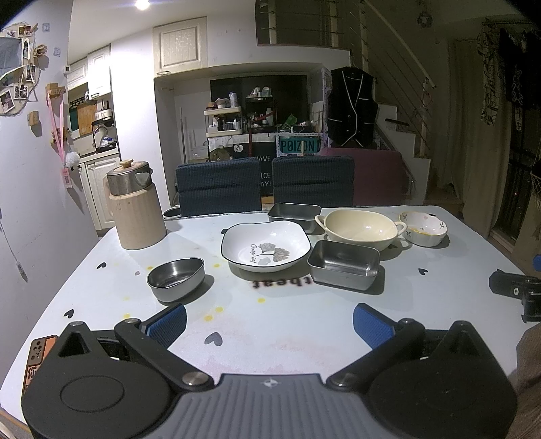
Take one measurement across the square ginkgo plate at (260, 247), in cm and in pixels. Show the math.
Physical span: about 19.6 cm
Edges: (221, 250), (310, 244)
Apparent span = sqrt((310 - 221)^2 + (250 - 244)^2) = 89 px
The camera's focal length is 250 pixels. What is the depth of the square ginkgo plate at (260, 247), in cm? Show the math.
Depth = focal length * physical span / apparent span = 250 * 19.6 / 89 = 55.1 cm
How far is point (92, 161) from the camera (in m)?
1.99
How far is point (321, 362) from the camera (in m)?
0.33
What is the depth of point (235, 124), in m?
2.09
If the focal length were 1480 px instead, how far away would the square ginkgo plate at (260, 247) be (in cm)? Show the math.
Depth = focal length * physical span / apparent span = 1480 * 19.6 / 89 = 325.9 cm
